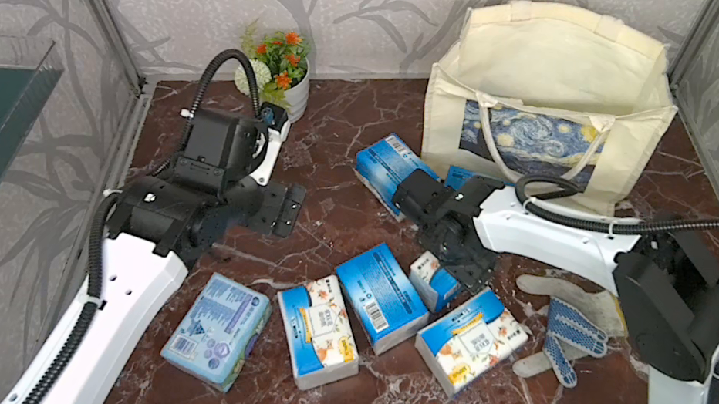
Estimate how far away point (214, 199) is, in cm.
54.2
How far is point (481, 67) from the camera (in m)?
1.030
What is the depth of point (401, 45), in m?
1.215
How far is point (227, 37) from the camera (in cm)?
118.4
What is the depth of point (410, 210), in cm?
75.5
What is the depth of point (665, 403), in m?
0.588
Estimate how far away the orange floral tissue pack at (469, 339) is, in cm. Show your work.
Real span ≈ 13.6 cm
Opposite edges: (431, 367), (507, 311)
Span in the image = √((507 - 431)² + (367 - 311)²) = 94 px
Focal length ≈ 570 px
Distance from the camera = focal length · real span / span in the image = 570 · 13.6 / 94 = 82.5 cm
